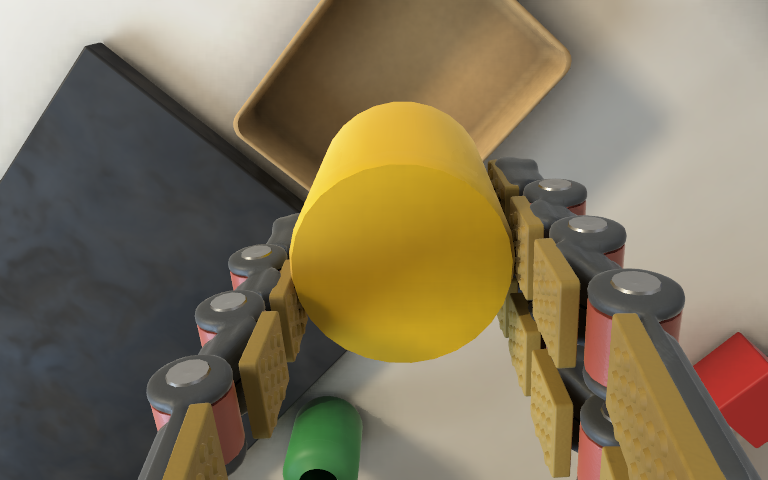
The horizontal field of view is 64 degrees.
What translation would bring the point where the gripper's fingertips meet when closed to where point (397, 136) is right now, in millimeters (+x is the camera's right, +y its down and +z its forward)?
(-3, -31, -20)

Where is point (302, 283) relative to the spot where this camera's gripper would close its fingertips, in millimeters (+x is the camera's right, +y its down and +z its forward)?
(-25, 3, -26)

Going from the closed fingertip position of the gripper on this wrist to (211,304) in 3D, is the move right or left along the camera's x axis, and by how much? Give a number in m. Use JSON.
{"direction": "left", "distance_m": 0.043}

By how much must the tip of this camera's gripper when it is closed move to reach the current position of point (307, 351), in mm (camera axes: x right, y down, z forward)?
(-63, 76, 292)

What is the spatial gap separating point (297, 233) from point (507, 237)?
1.83 inches

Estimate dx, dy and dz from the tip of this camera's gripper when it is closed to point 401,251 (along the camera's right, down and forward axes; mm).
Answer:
(-2, -4, -30)

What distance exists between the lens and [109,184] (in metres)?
0.414

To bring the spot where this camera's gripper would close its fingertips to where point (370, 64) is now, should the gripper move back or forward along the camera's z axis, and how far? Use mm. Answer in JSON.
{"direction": "forward", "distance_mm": 227}

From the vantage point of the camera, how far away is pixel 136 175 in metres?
0.410

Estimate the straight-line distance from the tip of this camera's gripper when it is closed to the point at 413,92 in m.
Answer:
0.255

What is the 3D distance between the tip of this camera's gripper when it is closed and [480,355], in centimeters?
33.3

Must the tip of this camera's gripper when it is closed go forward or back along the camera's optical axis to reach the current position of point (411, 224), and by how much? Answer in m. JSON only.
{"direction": "back", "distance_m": 0.033}

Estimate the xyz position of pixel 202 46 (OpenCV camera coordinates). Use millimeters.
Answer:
(-116, -124, 397)

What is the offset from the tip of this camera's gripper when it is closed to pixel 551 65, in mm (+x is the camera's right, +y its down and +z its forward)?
(95, -111, 203)

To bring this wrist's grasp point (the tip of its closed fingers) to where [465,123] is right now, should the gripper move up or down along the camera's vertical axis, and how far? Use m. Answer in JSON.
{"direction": "up", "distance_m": 0.083}

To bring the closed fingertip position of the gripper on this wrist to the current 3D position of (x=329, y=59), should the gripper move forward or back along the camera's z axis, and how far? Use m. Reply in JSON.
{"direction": "forward", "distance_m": 0.226}

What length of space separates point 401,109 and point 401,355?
71 mm

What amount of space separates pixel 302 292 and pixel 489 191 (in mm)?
48

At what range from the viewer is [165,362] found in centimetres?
46.9

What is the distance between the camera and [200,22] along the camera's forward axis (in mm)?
392
